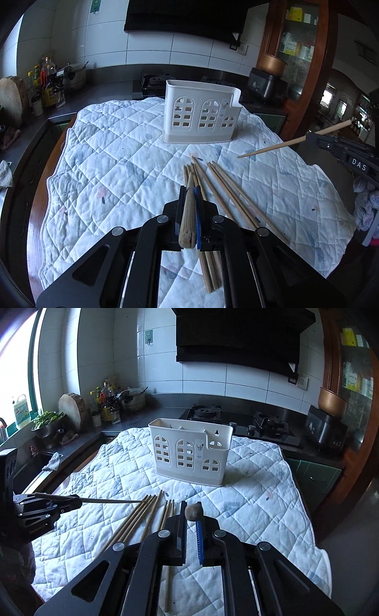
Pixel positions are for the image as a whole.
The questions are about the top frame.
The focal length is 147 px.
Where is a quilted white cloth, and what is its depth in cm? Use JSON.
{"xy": [118, 151], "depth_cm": 30.8}
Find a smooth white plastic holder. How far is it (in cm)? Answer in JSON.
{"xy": [201, 116], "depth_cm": 33.0}
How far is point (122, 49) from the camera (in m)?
0.755
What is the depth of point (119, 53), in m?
0.767
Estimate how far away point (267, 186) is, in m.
0.299
